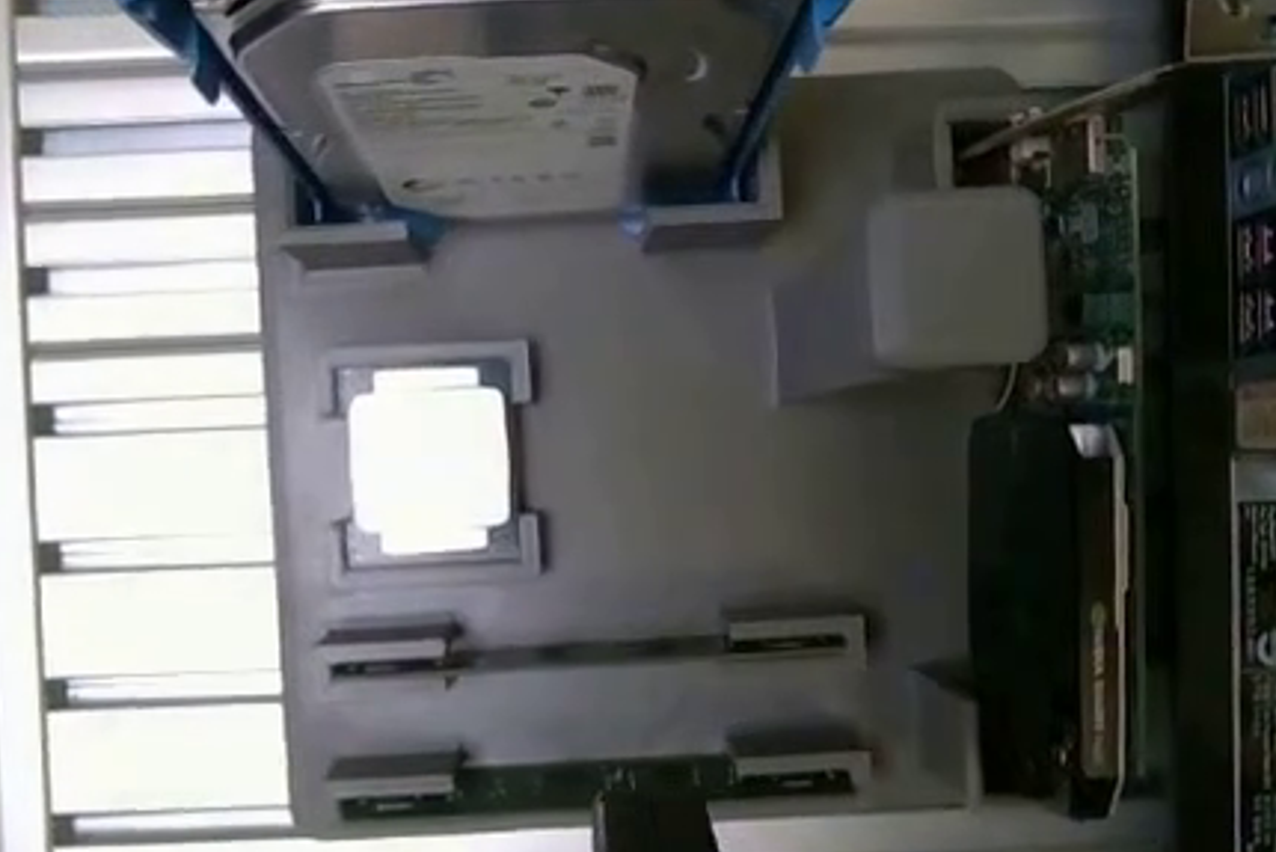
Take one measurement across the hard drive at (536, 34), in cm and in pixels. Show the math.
True size ≈ 11.1 cm
Endpoints: (163, 41), (825, 29)
Apparent size = sqrt((825 - 163)^2 + (41 - 29)^2) = 662 px
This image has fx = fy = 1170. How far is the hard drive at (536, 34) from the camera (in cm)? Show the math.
Distance from the camera = focal length * true size / apparent size = 1170 * 11.1 / 662 = 19.6 cm
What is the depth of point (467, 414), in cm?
31.4
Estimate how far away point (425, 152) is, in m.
0.26
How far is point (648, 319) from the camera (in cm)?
32.6
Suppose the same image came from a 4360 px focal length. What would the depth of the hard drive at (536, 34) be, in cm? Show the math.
Distance from the camera = focal length * true size / apparent size = 4360 * 11.1 / 662 = 73.1 cm
